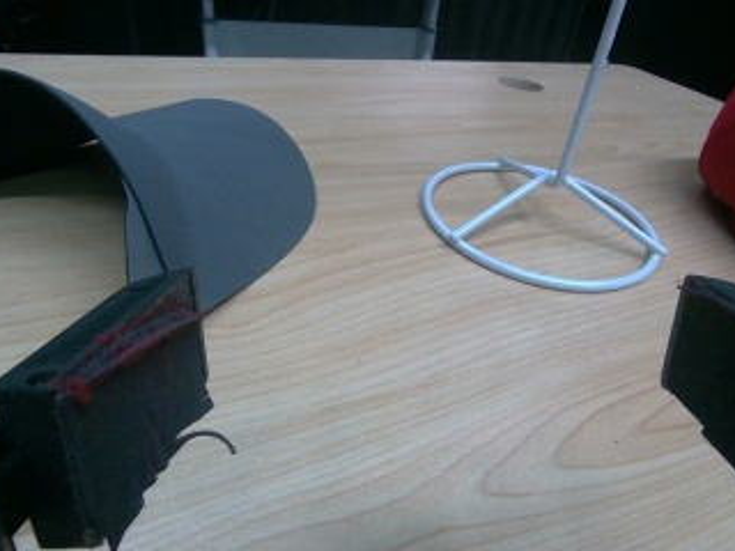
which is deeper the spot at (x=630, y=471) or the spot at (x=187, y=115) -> It would be the spot at (x=187, y=115).
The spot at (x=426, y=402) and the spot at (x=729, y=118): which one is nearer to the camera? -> The spot at (x=426, y=402) is nearer.
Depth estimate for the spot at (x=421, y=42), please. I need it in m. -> It's 1.802 meters away.
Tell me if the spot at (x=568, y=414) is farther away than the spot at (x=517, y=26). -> Nope
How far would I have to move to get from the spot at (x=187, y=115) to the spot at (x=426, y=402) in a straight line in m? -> About 0.198 meters, straight-line.
